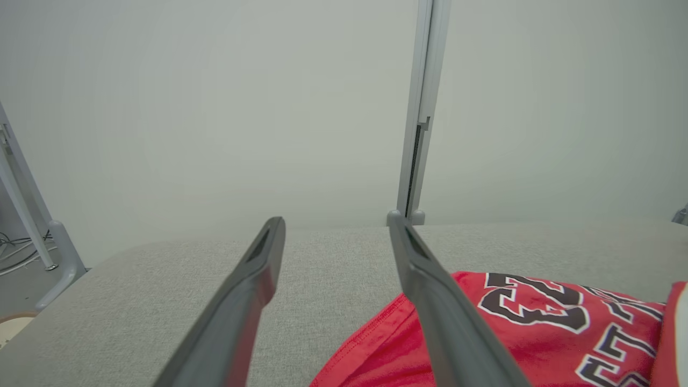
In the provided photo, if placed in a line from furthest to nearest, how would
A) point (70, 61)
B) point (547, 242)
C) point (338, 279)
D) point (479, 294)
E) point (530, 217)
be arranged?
point (530, 217) → point (70, 61) → point (547, 242) → point (338, 279) → point (479, 294)

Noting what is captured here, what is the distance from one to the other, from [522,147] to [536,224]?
349mm

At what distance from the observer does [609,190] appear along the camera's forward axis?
31.26 inches

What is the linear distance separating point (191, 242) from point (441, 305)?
1.435ft

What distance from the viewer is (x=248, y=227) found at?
755mm

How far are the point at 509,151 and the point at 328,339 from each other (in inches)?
28.60

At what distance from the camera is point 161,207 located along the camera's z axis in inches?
27.89

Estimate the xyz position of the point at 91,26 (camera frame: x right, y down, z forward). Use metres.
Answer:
(-0.539, -0.385, 0.519)

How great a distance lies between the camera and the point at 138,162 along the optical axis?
65.1cm

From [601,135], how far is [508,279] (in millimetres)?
780

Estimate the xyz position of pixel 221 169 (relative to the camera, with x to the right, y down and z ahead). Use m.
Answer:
(-0.319, -0.096, 0.679)

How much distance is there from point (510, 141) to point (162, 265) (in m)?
0.824

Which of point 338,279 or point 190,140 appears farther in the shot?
point 190,140

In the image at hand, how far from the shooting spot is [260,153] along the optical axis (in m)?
0.672

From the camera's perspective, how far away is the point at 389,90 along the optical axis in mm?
634

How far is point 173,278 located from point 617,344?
0.438m

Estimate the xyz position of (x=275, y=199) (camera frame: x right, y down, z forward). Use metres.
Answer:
(-0.191, -0.019, 0.728)

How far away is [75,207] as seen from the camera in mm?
683

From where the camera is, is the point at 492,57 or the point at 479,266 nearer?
the point at 479,266

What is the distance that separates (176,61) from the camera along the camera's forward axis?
1.858ft

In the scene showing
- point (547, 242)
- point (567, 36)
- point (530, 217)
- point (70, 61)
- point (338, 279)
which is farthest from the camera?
point (530, 217)

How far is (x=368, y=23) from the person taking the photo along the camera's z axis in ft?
1.871

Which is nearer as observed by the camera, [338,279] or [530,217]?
[338,279]
